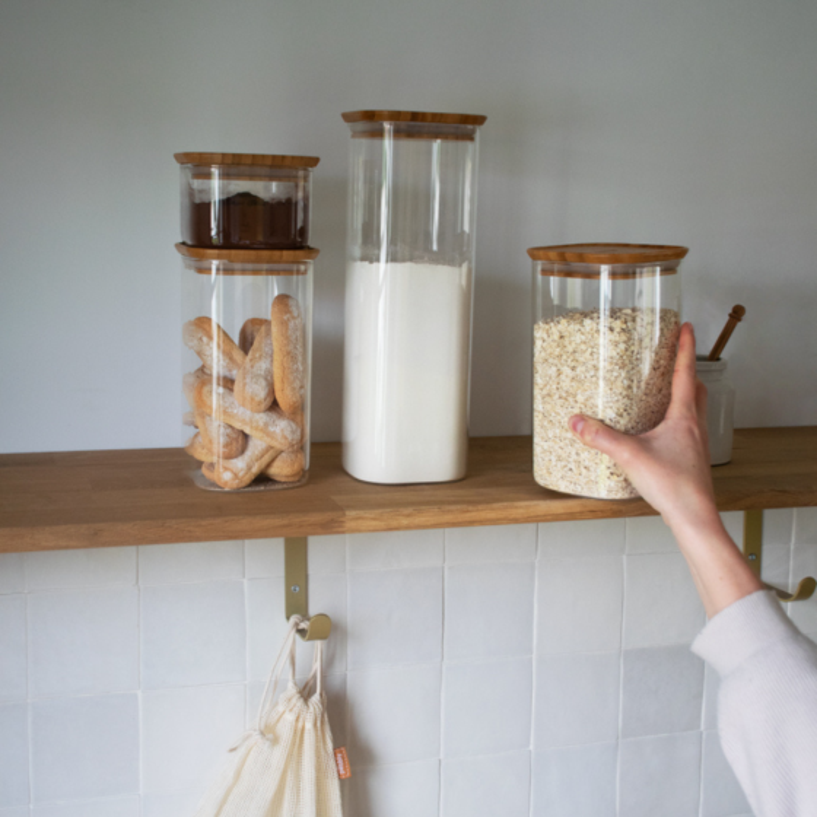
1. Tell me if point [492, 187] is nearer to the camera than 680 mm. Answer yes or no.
no
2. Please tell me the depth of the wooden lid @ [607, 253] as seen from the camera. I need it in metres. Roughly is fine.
1.00 m
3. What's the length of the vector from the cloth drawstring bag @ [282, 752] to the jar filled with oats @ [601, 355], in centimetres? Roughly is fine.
42 cm
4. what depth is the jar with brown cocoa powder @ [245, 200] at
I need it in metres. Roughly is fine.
0.99 m
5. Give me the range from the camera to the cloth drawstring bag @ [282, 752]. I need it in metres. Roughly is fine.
1.10 m
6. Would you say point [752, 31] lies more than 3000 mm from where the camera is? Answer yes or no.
no
